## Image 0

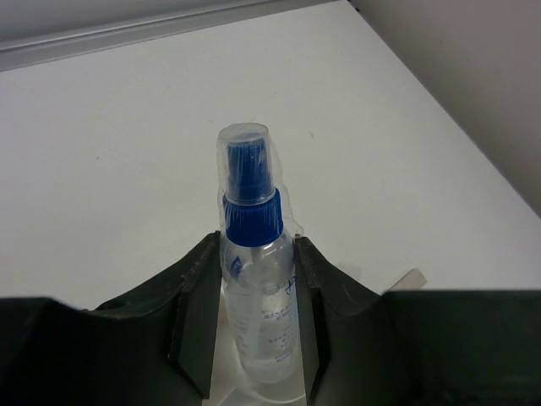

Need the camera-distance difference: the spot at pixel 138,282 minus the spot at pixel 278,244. 17.1cm.
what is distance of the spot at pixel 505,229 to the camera 48.3cm.
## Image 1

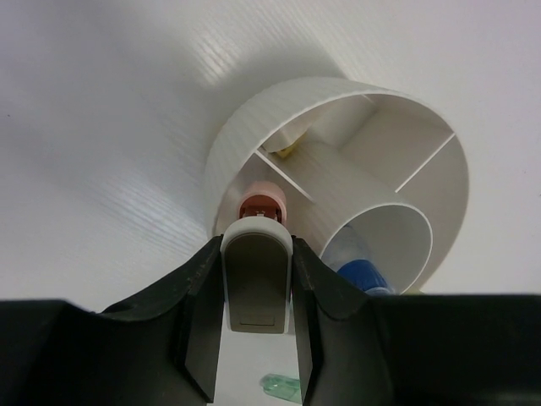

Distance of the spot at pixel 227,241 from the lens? 12.5cm.
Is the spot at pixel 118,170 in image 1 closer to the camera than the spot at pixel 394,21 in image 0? Yes.
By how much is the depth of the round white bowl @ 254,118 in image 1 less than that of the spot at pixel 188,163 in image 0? 20.6cm.
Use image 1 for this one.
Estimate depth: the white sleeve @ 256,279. 13.2cm.
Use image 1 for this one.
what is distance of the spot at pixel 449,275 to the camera 36.4cm.
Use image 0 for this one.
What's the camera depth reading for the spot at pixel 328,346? 6.3cm.
